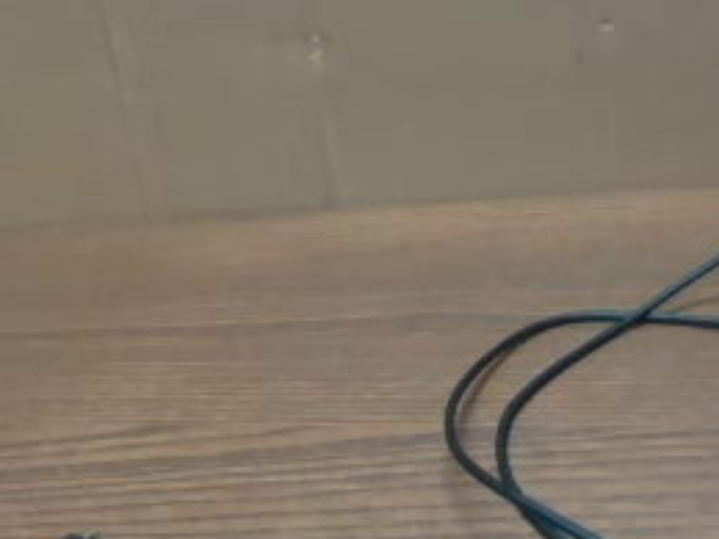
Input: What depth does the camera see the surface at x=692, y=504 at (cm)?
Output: 35.0 cm.
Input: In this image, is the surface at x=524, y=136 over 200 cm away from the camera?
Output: No.
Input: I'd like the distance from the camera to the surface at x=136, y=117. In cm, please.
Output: 65.8 cm.
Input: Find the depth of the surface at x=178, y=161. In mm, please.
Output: 668 mm.
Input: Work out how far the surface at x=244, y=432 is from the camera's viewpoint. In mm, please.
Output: 433 mm.
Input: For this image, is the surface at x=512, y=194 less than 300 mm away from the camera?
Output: No.
